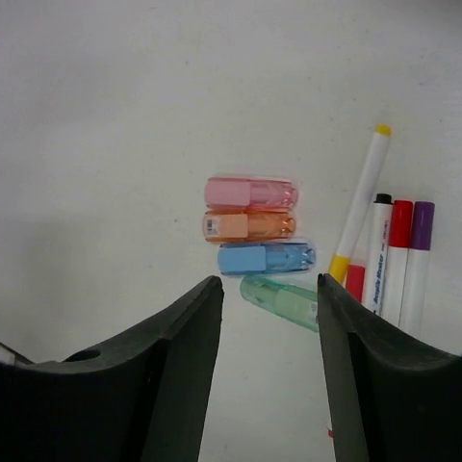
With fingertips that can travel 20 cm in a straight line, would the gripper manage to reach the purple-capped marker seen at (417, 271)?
Yep.

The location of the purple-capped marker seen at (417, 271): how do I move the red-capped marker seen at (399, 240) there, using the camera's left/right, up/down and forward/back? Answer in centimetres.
1.1 right, 2.0 down and 0.1 back

